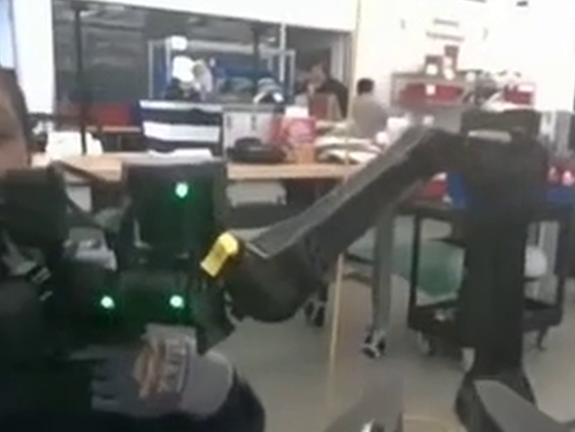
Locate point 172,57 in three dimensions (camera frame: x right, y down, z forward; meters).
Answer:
(-0.761, -1.060, 5.033)

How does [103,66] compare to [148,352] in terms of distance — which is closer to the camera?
[148,352]

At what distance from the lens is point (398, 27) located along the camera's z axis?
4922 millimetres

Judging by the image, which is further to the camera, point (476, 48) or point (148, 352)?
point (476, 48)

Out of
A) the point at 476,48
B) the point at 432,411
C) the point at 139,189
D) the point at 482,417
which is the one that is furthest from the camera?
the point at 476,48

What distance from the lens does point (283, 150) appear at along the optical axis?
3.396 meters

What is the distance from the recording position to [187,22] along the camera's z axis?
5.035 metres

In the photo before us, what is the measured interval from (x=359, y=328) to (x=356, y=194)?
345.2 cm

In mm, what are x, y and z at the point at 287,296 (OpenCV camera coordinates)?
(1, 69, 601)

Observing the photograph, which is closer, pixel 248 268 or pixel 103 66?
pixel 248 268

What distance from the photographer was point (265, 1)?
5082mm

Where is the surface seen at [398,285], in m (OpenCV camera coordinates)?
(0.633, 0.396, 3.955)

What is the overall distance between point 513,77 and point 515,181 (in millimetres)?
4601

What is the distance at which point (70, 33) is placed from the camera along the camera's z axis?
16.255 ft

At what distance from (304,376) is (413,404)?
1.933ft

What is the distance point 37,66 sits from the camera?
492.0cm

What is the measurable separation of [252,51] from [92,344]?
15.295ft

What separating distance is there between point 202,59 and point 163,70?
274 millimetres

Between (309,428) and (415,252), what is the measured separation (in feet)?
4.303

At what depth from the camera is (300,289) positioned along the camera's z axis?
0.612 m

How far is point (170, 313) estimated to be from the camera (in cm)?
55.7

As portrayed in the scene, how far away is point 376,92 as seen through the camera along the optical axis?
16.168ft

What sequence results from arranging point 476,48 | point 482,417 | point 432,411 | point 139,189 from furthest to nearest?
1. point 476,48
2. point 432,411
3. point 139,189
4. point 482,417
